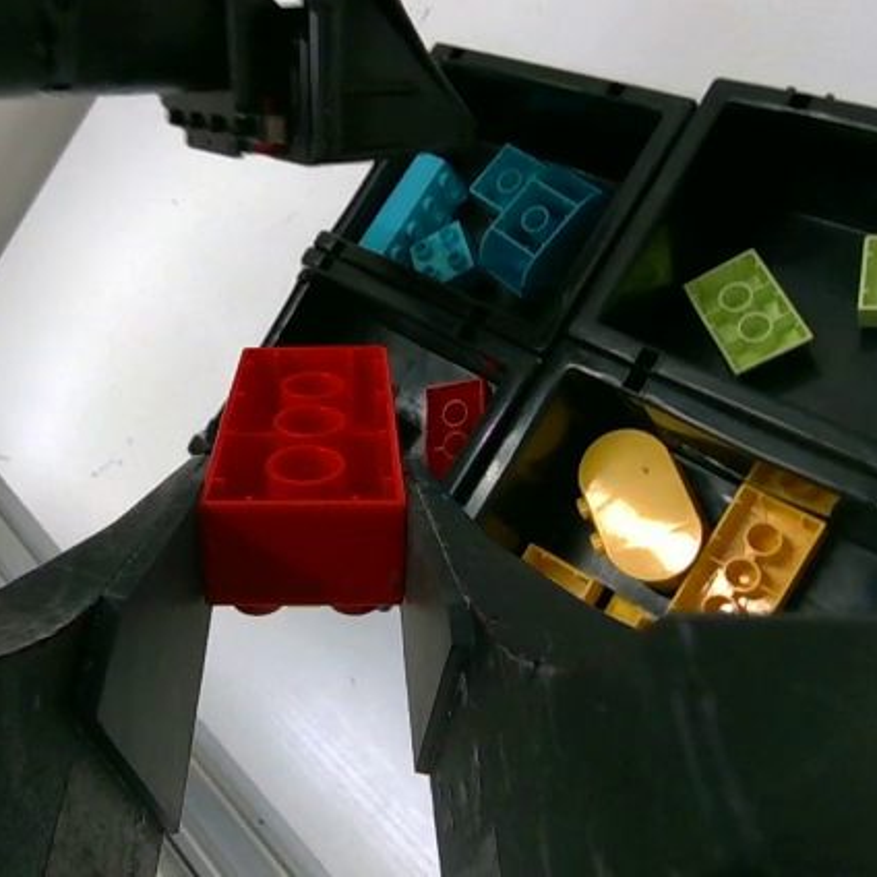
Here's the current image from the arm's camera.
> Could the gripper sweep through the whole right half of the photo and hit the lime green brick at pixel (755, 323)?
yes
> Starting a slow downward pan at the top of the picture, which would a viewer see before the other: the red lego at pixel (305, 499) or the lime green brick at pixel (755, 323)?
the lime green brick
> When shrinking the frame from the right edge only, which survives the crop longest, the red lego at pixel (305, 499) or the lime green brick at pixel (755, 323)?
the red lego
